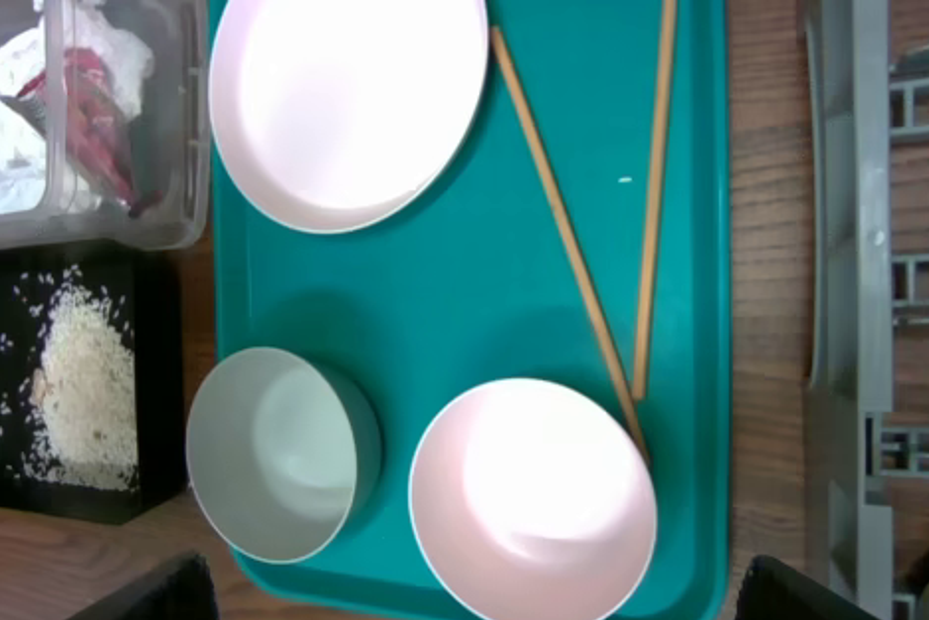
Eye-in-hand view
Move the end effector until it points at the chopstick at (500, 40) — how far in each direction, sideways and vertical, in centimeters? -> 1 centimetre right and 8 centimetres up
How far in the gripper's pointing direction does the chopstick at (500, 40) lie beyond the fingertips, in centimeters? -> 30 centimetres
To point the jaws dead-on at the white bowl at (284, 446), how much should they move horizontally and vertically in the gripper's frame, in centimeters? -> 12 centimetres left, then 15 centimetres down
